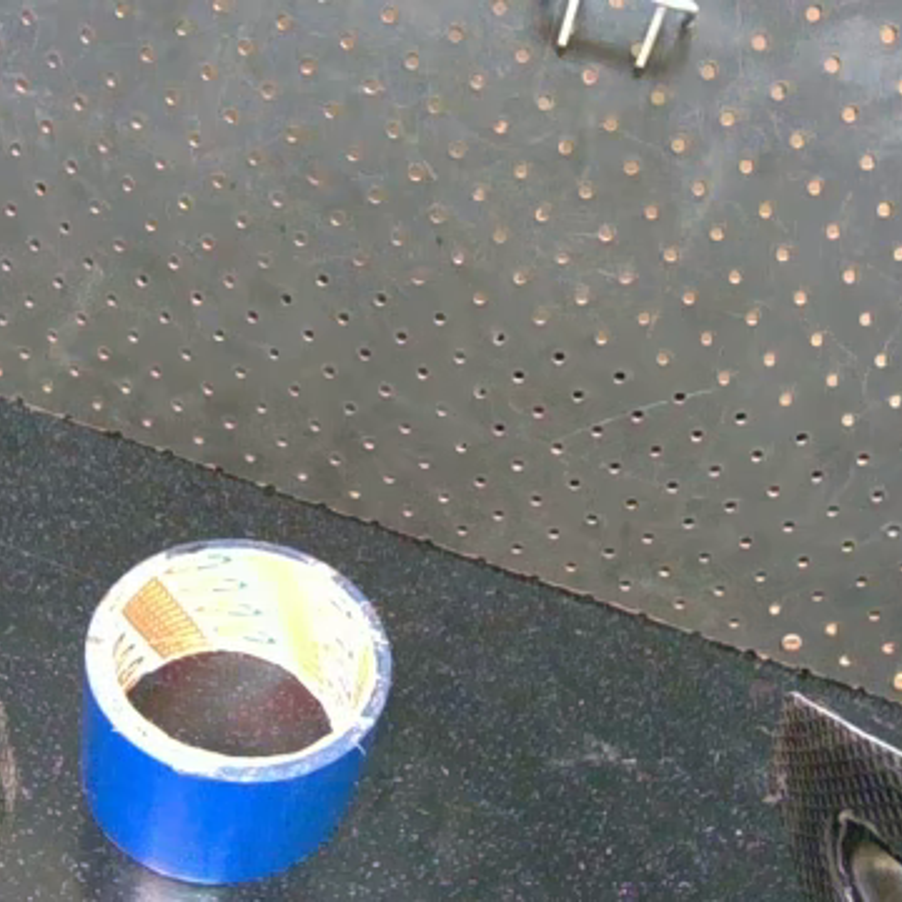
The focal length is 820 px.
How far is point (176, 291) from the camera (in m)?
0.36
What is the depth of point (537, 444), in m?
0.35
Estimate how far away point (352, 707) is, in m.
0.25
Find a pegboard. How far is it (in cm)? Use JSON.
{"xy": [707, 329], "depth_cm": 32.0}
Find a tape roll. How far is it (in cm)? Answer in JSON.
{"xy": [216, 815], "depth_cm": 21.2}
